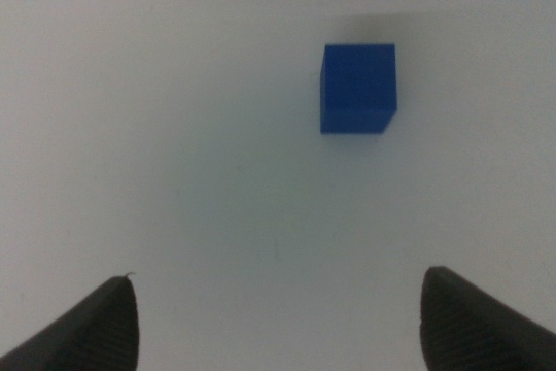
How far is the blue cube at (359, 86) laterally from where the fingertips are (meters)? Close to 0.06 meters to the right.
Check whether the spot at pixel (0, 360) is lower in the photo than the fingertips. Yes.
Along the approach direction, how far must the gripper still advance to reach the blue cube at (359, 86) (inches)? 9 inches more.
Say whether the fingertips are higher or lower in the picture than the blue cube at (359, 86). In the picture, the fingertips appear lower than the blue cube at (359, 86).
